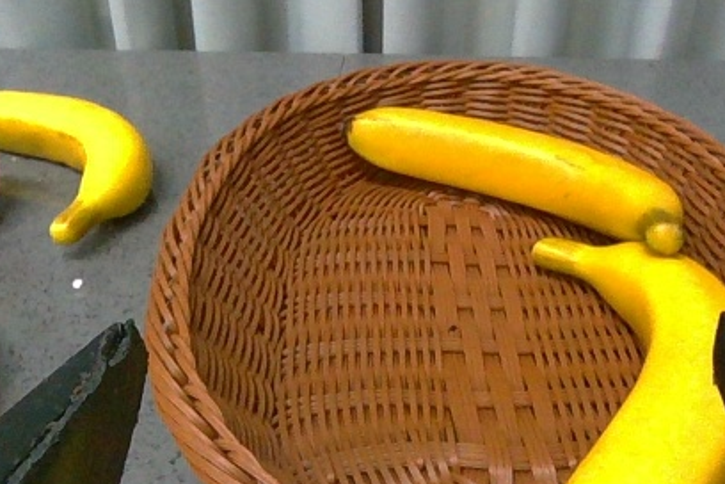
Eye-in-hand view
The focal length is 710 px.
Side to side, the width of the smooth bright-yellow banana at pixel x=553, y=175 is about 4 centimeters.
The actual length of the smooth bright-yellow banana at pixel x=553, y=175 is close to 18 centimeters.
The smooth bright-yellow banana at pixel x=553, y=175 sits 36 centimeters from the camera.
